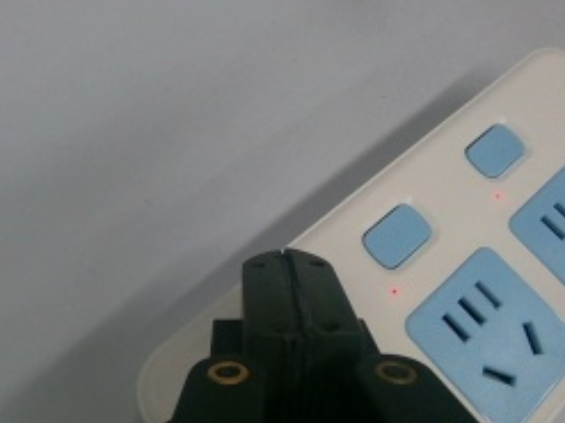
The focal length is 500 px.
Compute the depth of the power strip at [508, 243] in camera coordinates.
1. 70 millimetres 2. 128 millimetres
2
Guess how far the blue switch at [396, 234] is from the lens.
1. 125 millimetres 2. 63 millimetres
1
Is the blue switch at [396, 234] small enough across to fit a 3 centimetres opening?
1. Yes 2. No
1
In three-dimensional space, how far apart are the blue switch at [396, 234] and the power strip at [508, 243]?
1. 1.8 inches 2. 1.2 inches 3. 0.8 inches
2
